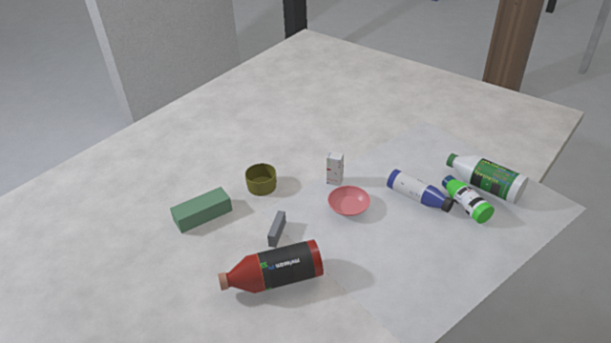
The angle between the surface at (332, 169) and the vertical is 0 deg.
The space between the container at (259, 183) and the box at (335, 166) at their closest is 4 inches.
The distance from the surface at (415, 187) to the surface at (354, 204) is 5 inches.
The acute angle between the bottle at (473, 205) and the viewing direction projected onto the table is 24 deg.
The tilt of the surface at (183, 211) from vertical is 89 deg.
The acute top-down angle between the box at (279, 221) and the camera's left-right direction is 75 deg.
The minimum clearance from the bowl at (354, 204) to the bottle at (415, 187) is 2 inches.
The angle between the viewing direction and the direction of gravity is 50 deg.
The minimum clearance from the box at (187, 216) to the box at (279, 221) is 4 inches.
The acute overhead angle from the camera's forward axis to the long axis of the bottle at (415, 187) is 47 deg.
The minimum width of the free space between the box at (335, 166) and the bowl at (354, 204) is 1 inch.
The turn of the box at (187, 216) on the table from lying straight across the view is 33 deg.
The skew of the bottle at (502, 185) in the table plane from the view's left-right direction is 42 deg.
